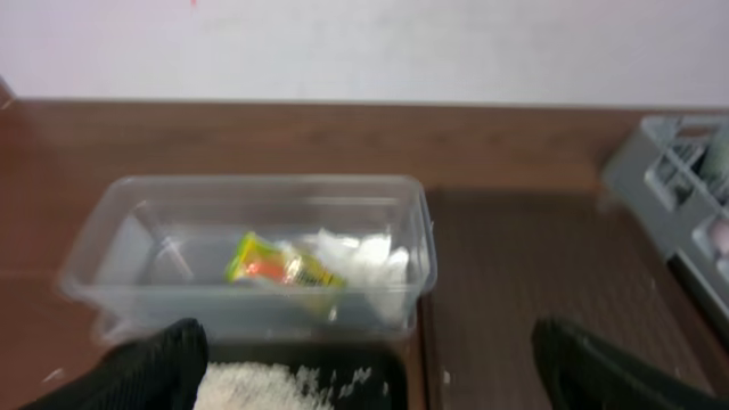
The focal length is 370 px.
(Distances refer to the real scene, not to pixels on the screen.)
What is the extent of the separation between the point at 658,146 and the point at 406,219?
1.113 feet

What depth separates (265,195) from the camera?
0.413 meters

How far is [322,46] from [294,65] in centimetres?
5.9

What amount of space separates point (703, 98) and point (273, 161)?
78.4cm

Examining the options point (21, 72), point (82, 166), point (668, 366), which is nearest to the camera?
point (668, 366)

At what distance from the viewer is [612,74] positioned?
636mm

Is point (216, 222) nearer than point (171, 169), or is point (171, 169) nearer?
point (216, 222)

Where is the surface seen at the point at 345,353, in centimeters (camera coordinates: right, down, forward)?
(-2.2, 14.9, 37.1)

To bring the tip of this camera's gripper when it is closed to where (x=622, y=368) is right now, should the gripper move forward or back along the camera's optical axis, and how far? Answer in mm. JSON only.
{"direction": "back", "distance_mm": 30}

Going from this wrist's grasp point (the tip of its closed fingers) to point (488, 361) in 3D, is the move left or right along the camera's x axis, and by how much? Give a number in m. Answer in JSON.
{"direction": "right", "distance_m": 0.123}

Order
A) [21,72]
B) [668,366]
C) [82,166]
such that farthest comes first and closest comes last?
[21,72] → [82,166] → [668,366]

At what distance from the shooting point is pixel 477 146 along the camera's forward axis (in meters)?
0.598

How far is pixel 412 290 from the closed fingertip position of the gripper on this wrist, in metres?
0.232

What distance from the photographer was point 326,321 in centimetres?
37.1

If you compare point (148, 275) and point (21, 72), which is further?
point (21, 72)

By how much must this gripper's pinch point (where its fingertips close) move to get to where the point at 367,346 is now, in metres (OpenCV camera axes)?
(0.001, 0.110, 0.281)

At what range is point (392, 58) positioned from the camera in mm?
606

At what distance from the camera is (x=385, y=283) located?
0.392m

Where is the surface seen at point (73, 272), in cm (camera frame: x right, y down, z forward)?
(-25.2, 5.8, 31.4)

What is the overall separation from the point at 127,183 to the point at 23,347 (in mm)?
191

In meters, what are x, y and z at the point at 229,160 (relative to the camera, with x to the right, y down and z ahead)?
(-0.208, -0.069, 0.558)

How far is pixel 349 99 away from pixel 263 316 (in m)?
0.432

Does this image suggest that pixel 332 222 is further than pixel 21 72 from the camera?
No

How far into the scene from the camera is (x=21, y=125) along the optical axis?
595 millimetres

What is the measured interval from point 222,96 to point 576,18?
0.591 m

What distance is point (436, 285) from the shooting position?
42.7 cm

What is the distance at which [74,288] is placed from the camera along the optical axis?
30.4 centimetres
